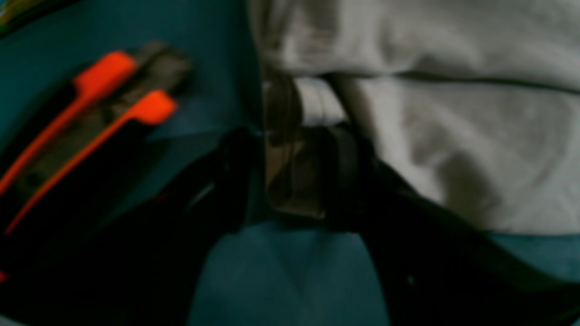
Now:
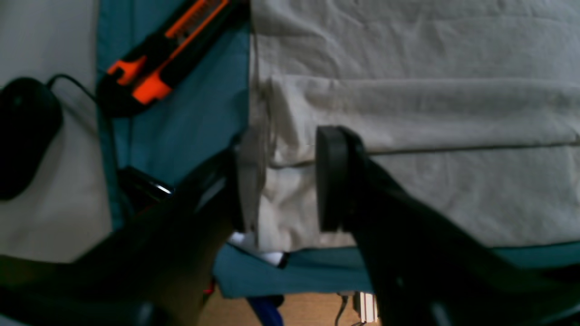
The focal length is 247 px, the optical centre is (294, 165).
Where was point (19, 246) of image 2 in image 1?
out of view
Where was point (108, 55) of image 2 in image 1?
out of view
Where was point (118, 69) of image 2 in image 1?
out of view
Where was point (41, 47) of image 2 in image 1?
out of view
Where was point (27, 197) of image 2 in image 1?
out of view
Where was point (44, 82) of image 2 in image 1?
out of view
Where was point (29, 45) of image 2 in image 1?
out of view
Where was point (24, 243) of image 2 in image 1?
out of view
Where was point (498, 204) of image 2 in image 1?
out of view
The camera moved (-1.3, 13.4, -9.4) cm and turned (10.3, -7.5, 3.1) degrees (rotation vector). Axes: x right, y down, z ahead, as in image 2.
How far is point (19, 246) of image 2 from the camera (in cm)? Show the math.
In image 1: out of view, so can't triangulate
Depth by eye ≈ 20.7 cm
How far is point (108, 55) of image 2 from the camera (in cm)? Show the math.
In image 1: out of view, so can't triangulate
Depth by eye ≈ 20.7 cm
